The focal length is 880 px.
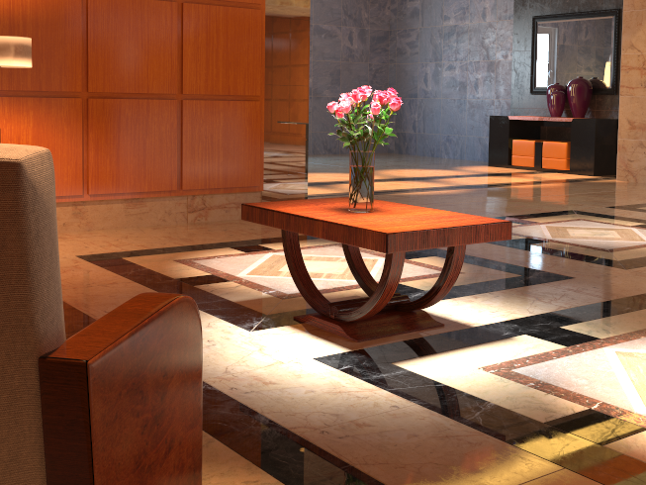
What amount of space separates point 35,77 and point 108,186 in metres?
1.01

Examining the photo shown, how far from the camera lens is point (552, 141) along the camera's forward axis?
555 inches

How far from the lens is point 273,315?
437 centimetres

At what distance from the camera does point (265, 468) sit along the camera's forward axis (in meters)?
2.59

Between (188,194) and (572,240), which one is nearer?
(572,240)

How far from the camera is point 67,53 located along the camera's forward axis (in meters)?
6.67

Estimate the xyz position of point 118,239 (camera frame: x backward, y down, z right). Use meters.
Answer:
(-6.64, -0.03, -1.53)

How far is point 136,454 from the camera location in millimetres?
1878

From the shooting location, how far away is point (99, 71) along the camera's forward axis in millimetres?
6827

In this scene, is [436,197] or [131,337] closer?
[131,337]

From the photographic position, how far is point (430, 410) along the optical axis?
3.07m

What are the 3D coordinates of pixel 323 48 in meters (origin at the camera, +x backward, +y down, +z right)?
(-16.91, -3.78, 0.00)

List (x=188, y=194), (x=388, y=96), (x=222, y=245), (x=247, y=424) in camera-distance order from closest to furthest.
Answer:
(x=247, y=424) → (x=388, y=96) → (x=222, y=245) → (x=188, y=194)

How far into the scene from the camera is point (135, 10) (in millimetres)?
6914

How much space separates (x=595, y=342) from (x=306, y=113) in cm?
463

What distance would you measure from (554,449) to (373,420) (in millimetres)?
596

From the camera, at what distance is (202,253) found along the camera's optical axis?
6053 millimetres

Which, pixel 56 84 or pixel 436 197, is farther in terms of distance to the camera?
pixel 436 197

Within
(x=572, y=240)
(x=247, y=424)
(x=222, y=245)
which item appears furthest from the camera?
(x=572, y=240)

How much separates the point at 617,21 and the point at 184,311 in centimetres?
1265

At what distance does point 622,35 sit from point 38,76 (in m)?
8.52

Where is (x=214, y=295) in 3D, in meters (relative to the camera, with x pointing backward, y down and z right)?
(-4.80, 0.28, -0.59)

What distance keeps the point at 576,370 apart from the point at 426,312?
37.0 inches
